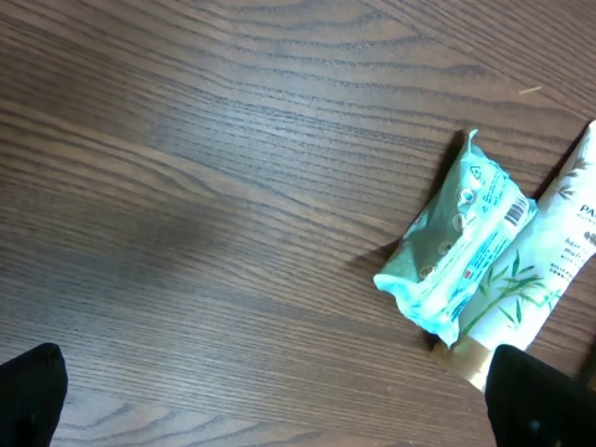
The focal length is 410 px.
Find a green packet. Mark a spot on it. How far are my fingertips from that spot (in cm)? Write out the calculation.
Where the fingertips would meet: pixel (265, 367), depth ≈ 9.5 cm
Green packet: pixel (473, 217), depth ≈ 26.1 cm
Ahead = object depth - fingertip depth = 26.1 - 9.5 = 16.6 cm
Right of the fingertips ≈ 13.4 cm
Down from the fingertips ≈ -3.8 cm
Total distance = sqrt(ahead^2 + right^2 + down^2) = sqrt(16.6^2 + 13.4^2 + (-3.8)^2) = 21.7 cm
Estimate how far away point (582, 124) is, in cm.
29.6
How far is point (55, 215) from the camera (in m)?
0.228
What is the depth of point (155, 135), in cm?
23.0
